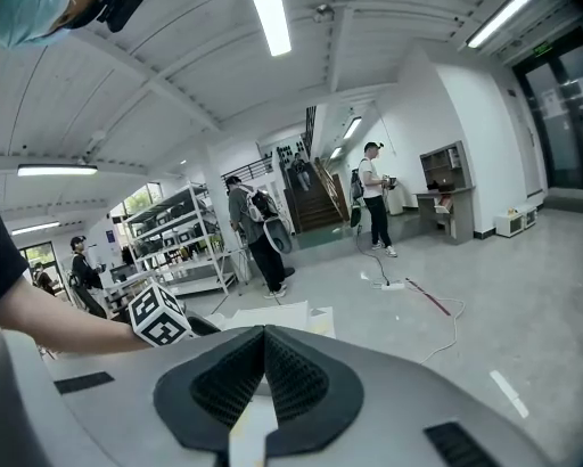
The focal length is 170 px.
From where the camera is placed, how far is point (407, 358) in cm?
83.9

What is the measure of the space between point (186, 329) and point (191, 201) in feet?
9.069

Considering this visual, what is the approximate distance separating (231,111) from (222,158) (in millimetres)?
2488

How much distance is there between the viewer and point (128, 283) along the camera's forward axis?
1886 mm

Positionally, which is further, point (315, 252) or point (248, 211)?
point (315, 252)

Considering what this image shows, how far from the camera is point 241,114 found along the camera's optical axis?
101.52 inches

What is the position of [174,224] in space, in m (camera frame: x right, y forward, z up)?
(-2.029, 2.589, 0.167)

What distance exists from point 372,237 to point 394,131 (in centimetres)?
228.6

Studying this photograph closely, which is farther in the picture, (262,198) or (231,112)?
(231,112)

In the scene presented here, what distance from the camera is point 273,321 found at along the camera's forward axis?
459 millimetres

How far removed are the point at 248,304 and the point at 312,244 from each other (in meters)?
1.637

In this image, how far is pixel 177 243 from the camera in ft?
8.539

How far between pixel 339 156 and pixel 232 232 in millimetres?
3847

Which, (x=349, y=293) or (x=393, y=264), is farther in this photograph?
(x=393, y=264)

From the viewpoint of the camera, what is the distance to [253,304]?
81.45 inches

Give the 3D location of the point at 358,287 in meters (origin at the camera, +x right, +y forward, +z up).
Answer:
(0.755, 1.850, -0.596)

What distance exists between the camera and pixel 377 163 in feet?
13.759

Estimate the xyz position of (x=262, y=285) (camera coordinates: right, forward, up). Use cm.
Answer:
(-44.9, 262.0, -82.4)

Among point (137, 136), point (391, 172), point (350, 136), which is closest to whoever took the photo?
point (137, 136)

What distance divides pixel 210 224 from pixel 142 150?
1938 mm

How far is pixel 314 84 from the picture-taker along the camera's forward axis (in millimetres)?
2411

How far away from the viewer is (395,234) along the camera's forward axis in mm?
2803

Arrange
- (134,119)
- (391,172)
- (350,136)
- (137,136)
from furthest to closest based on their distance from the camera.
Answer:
(350,136), (391,172), (137,136), (134,119)
